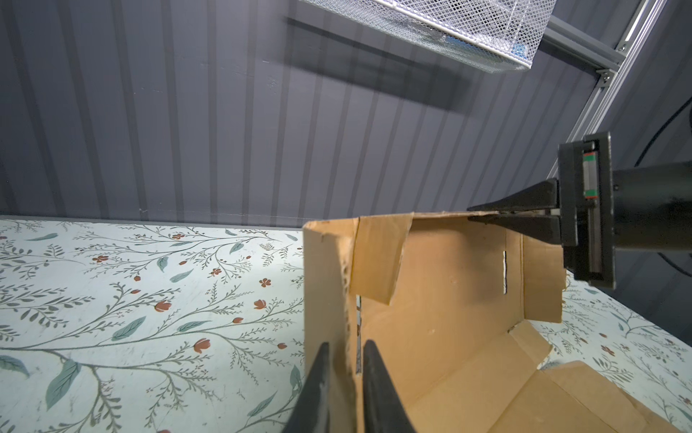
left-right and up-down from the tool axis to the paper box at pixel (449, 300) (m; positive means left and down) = [-0.10, 0.08]
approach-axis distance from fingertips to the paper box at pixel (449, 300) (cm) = 11
